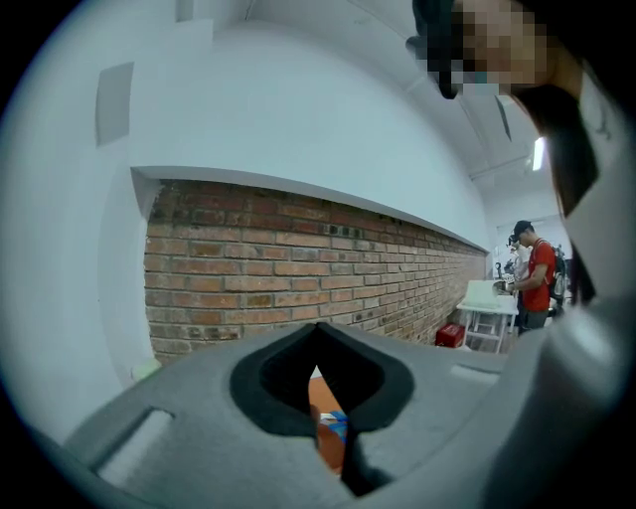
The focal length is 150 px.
- checking depth order, the point at (197, 313) or the point at (354, 302) nearer the camera?
- The point at (197, 313).
- checking depth order, the point at (204, 144) or the point at (256, 317) nearer the camera?
- The point at (204, 144).
- checking depth order, the point at (425, 205) or the point at (318, 269) nearer the camera?
- The point at (318, 269).
- For this image, is the point at (190, 188) less than 20 cm away from the camera? Answer yes or no.
- No.
- Between the point at (425, 205) and the point at (197, 313), how far is it?
- 128.5 cm.
